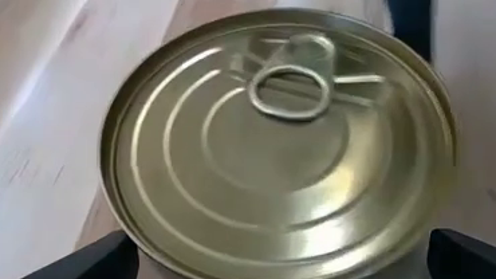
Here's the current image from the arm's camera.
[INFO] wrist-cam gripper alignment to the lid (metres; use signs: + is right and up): 0.00, 0.03
